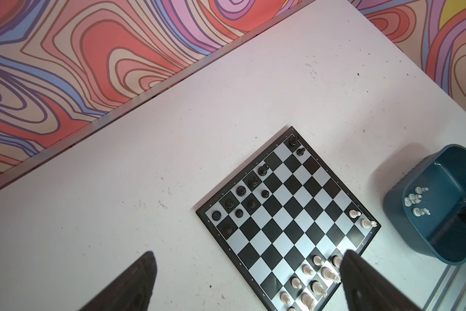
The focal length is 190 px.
Would the gripper fingertips be able to reach the black-and-silver checked chessboard @ [299, 224] by moving at most 7 in in a straight line?
[a] Yes
[b] No
b
Would the gripper need to travel left to come in line with the white pawn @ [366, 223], which stays still?
[a] No
[b] Yes
a
Quick check: if the gripper pushes 5 in straight ahead, do the fingertips go beyond the white pawn?
[a] Yes
[b] No
b
